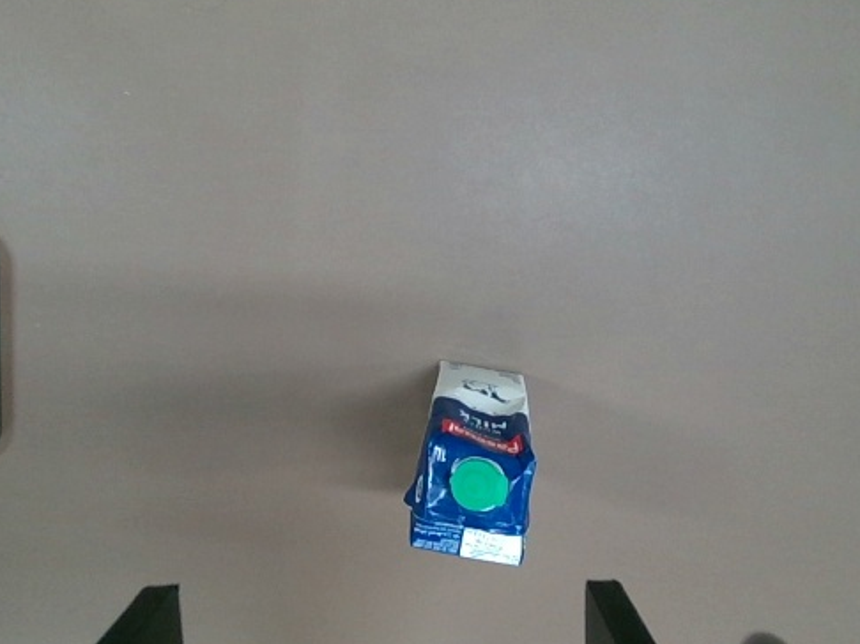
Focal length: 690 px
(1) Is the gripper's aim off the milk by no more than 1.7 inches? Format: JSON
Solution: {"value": false}
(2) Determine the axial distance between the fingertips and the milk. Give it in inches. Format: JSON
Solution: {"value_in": 9.7}
